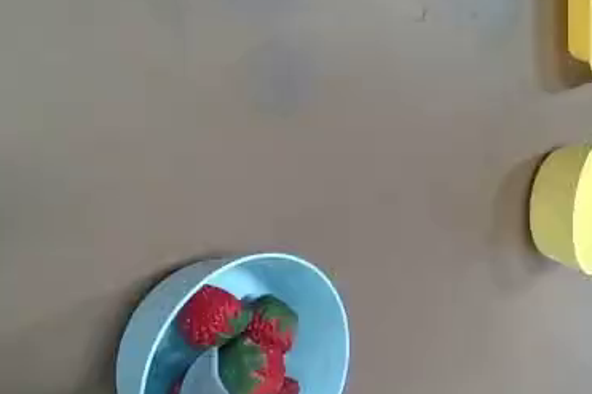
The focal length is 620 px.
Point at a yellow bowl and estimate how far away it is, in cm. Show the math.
Position in the image: (576, 177)
Edge pixels: (580, 145), (580, 270)
Apparent span = 270 - 145 = 125 px
Actual span: about 10.2 cm
Distance from the camera = focal length * actual span / apparent span = 620 * 10.2 / 125 = 50.6 cm
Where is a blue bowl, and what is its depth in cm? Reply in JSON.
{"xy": [318, 377], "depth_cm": 33.0}
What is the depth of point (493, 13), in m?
0.445
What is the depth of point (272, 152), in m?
0.326
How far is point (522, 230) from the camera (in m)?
0.533
